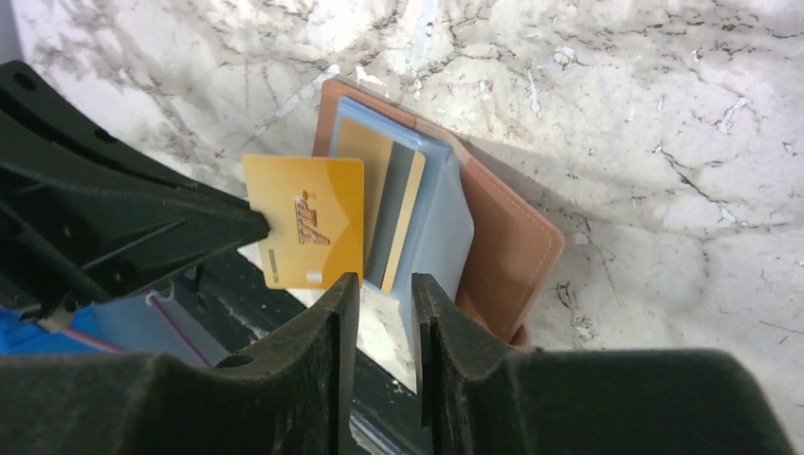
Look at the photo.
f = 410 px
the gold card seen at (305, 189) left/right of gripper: left
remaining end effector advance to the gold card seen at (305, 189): 55mm
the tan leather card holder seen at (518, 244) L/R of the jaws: right
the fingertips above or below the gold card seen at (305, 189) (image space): below
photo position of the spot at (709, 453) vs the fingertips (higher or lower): lower
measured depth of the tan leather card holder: 149mm
